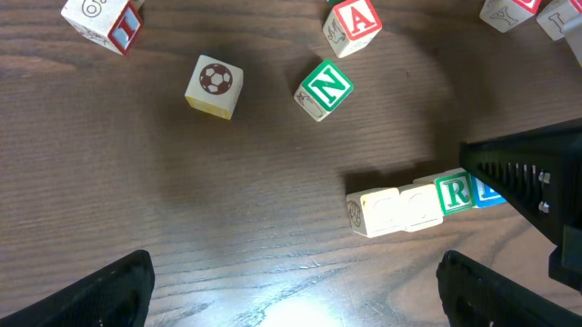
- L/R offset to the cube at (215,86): 0.05 m left.
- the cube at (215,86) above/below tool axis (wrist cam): 0.03 m up.
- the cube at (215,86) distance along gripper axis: 0.12 m.
